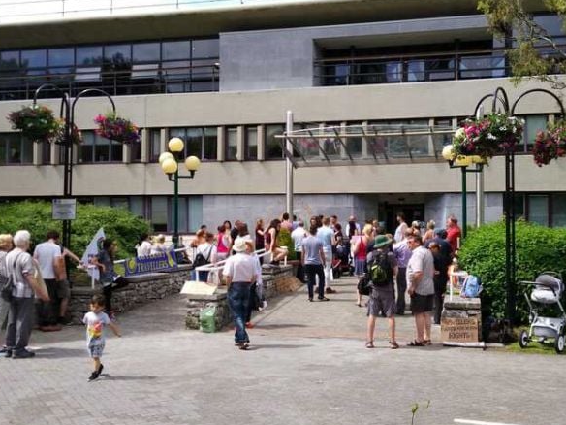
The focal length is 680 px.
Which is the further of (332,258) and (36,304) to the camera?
(332,258)

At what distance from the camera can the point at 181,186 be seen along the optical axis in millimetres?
31584

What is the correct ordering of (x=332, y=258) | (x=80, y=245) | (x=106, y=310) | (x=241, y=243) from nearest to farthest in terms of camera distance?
(x=241, y=243) < (x=106, y=310) < (x=80, y=245) < (x=332, y=258)

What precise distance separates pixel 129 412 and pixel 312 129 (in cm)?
1593

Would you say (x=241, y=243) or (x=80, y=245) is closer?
(x=241, y=243)

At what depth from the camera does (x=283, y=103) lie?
29.8 meters

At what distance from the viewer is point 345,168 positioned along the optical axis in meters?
29.2

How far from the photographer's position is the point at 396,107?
28414 millimetres

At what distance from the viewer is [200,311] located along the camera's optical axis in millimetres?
12779

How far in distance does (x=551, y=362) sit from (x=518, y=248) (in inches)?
127

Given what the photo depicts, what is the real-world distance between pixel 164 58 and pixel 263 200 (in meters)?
9.16

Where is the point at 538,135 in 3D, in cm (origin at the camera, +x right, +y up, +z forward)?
(515, 156, 1360)

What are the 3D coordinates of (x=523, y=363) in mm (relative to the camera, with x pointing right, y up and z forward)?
(3474, -2174, 9750)

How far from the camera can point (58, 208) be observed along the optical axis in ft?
43.9

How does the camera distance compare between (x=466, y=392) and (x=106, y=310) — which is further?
(x=106, y=310)

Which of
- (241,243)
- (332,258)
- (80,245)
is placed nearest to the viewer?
(241,243)

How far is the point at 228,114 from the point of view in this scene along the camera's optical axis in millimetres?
30708

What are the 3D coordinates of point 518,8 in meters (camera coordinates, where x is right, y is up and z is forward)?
(5.39, 4.68, 15.44)

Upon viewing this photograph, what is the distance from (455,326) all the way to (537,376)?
7.44 feet

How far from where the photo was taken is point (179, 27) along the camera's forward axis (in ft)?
107

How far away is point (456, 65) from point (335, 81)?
18.0ft

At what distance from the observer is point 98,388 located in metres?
8.25

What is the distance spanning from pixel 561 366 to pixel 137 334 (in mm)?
7185
